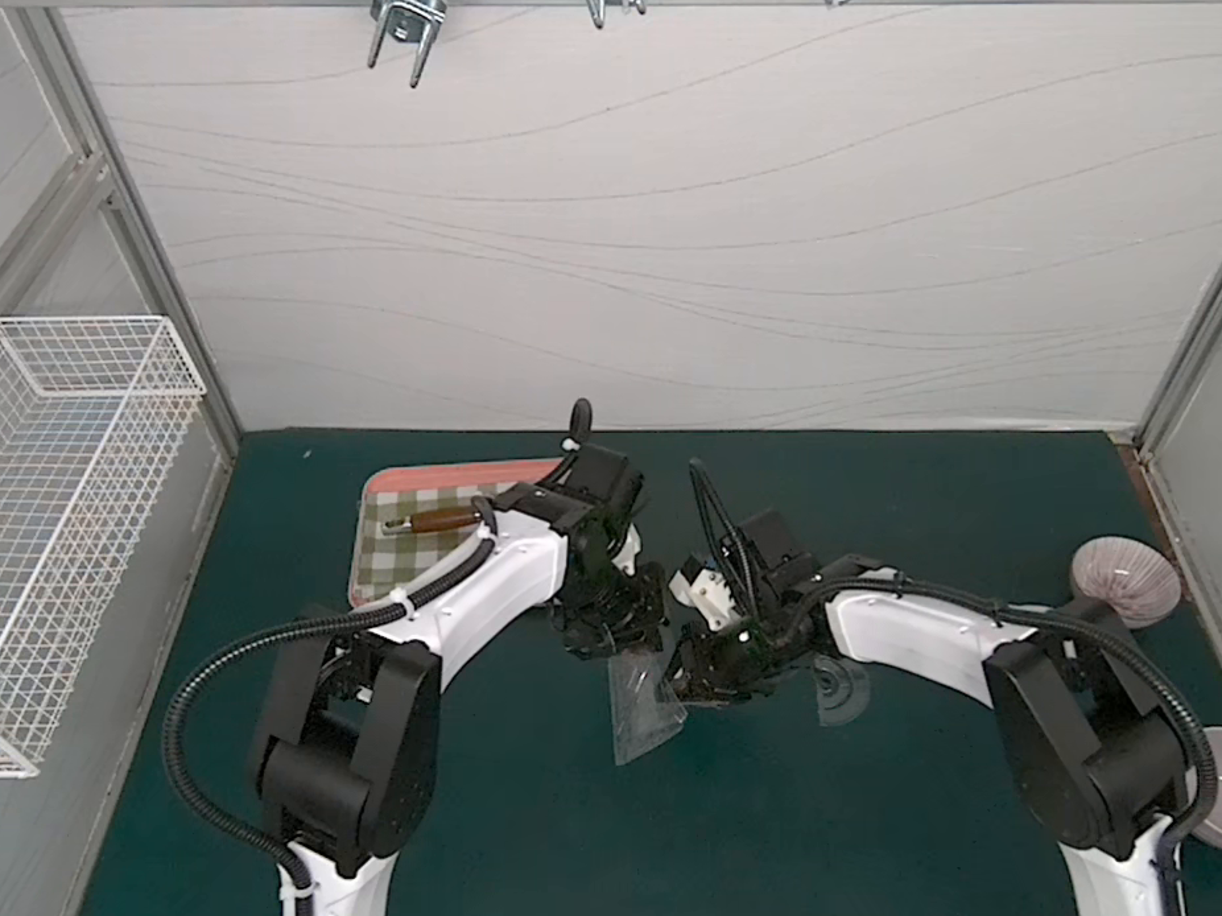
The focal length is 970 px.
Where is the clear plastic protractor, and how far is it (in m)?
(842, 689), 1.012 m
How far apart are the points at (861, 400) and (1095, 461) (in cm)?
31.4
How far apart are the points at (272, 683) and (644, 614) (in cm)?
36.9
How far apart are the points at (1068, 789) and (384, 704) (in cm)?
39.0
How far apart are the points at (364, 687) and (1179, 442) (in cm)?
109.1
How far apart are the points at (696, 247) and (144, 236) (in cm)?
58.1
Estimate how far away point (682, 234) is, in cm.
102.6
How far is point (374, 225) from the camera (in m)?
1.03
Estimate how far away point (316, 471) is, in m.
1.21
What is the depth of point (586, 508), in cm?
73.0
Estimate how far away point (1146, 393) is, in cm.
122.9
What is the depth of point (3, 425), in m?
0.79
